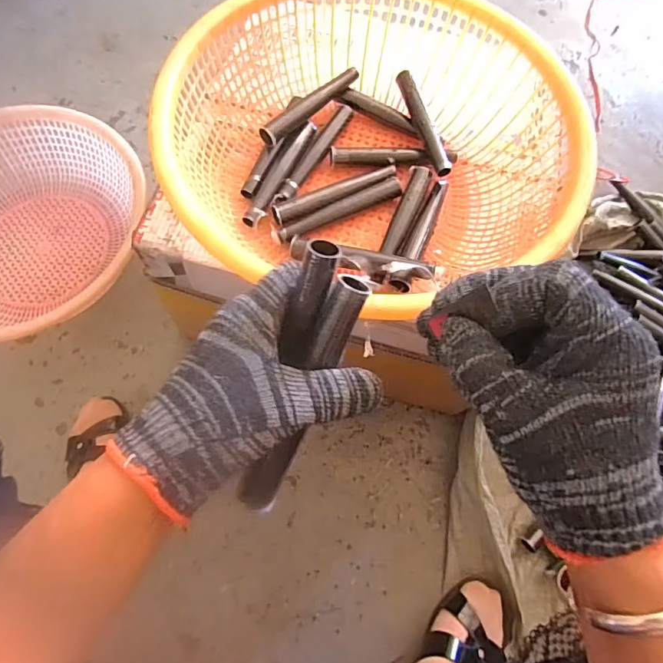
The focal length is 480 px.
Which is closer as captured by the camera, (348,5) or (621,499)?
(621,499)

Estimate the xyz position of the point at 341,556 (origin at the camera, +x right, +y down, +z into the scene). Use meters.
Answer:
(0.011, 0.305, 0.704)

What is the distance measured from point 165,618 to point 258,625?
0.12 metres

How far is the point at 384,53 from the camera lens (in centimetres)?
56.4

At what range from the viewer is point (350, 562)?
0.70 meters

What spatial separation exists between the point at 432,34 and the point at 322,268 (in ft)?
1.47

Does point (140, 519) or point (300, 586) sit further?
point (300, 586)

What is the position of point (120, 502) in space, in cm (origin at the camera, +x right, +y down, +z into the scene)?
(-9.3, 7.3, 21.6)

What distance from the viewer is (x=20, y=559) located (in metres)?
0.21

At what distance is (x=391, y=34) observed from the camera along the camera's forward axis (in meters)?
0.55

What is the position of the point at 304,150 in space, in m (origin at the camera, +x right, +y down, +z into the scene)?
(-0.032, -0.210, 0.538)

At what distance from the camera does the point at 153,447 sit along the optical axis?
8.45 inches

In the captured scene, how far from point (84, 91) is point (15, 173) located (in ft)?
0.83

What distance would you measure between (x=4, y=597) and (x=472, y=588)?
60.3 centimetres

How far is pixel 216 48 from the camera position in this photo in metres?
0.47

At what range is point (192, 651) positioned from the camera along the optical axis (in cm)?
64.9

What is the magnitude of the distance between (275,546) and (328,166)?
51.4cm

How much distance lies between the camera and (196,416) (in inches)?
8.54

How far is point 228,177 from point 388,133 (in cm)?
20.5

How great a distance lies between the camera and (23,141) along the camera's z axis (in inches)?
30.66

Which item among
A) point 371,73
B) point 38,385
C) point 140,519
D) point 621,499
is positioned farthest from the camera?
point 38,385

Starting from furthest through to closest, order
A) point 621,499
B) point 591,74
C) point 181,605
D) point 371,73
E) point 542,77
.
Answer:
point 591,74 → point 181,605 → point 371,73 → point 542,77 → point 621,499
